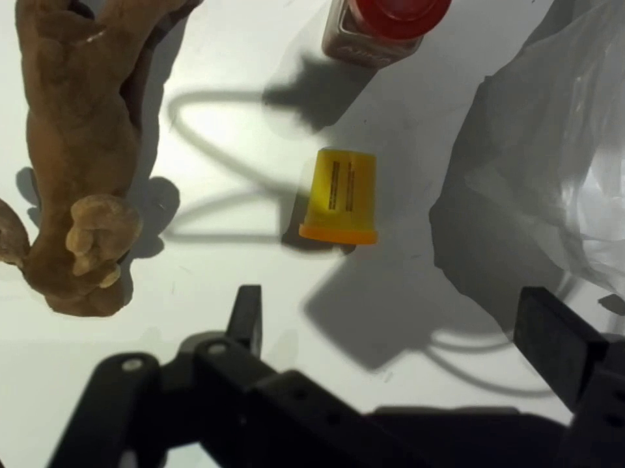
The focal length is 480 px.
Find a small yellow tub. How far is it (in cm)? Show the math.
Pixel: (344, 194)
Endpoints: (337, 242), (348, 151)
Size in pixels = √((348 − 337)² + (242 − 151)²) = 92 px
Physical size ≈ 5.9 cm
Distance from the camera = focal length × physical size / size in pixels = 480 × 5.9 / 92 = 30.8 cm
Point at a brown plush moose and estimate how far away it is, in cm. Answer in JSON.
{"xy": [81, 123], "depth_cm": 23.1}
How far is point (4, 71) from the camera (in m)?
0.298
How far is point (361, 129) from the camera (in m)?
0.321
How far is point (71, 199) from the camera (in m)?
0.260
